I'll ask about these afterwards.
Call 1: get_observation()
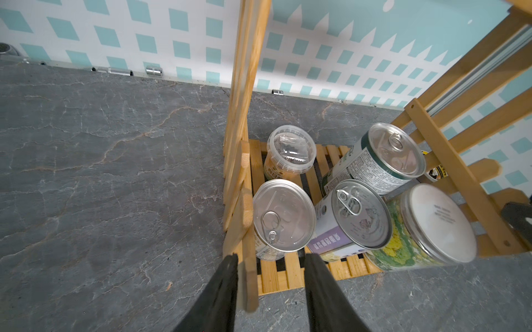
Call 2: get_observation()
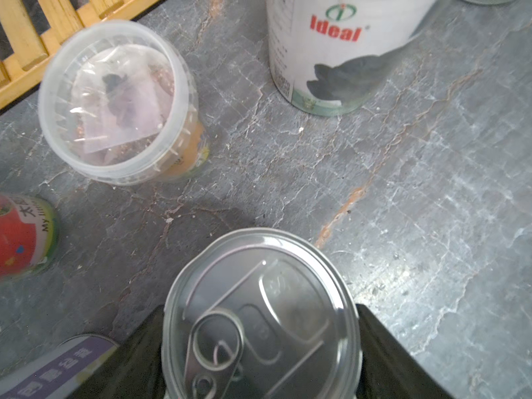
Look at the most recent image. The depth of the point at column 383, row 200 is 15.0 cm.
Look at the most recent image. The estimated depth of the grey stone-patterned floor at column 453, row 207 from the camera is 14.8 cm.
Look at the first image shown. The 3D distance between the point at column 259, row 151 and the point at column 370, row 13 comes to 35.2 cm.
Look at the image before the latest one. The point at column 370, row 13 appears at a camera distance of 37.6 cm.
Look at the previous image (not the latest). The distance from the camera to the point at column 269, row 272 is 22.5 cm.
